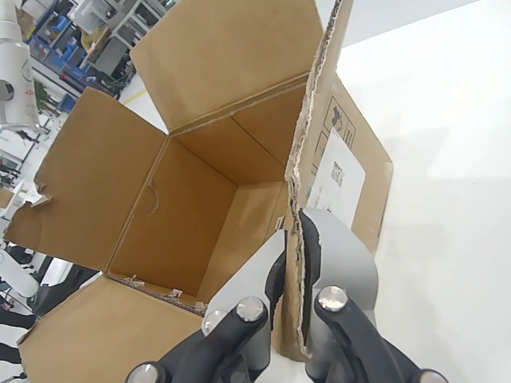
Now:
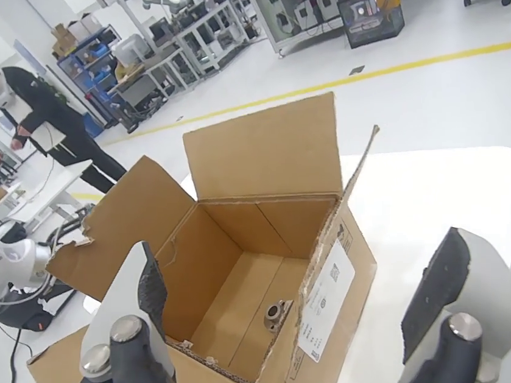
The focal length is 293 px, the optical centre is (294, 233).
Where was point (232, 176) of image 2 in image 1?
[196, 87]
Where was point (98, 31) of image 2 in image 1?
[53, 3]
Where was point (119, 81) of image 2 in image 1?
[88, 51]
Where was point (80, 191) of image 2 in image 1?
hidden
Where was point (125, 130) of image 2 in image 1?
hidden
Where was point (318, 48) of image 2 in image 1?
out of view
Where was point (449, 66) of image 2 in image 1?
out of view
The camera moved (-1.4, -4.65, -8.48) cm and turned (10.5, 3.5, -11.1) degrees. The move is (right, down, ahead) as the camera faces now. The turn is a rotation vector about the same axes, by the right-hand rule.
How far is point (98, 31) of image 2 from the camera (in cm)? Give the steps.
Match in image 1: (53, 3)
Lens distortion: too large to triangulate
Depth ≈ 444.4 cm
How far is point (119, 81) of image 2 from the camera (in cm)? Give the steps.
Match in image 1: (88, 51)
Lens distortion: too large to triangulate
Depth ≈ 440.2 cm
